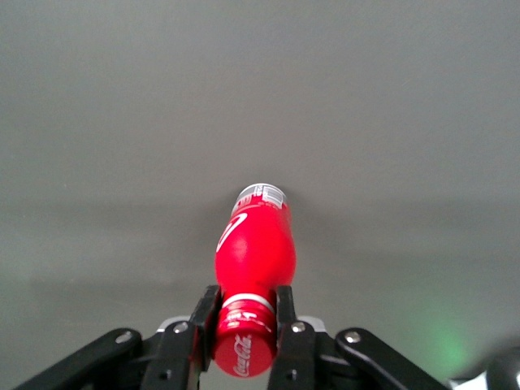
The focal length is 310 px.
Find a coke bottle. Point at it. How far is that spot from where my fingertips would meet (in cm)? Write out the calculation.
Where the fingertips would meet: at (244, 303), depth ≈ 15.5 cm
Coke bottle: at (255, 257), depth ≈ 17.0 cm
Ahead = object depth − fingertip depth = 17.0 − 15.5 = 1.5 cm
Right of the fingertips ≈ 0.5 cm
Down from the fingertips ≈ -1.9 cm
Straight-line distance = √(ahead² + right² + down²) = √(1.5² + 0.5² + (-1.9)²) = 2.5 cm
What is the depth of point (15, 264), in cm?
36.0
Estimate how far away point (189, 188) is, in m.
0.327
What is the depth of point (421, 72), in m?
0.284
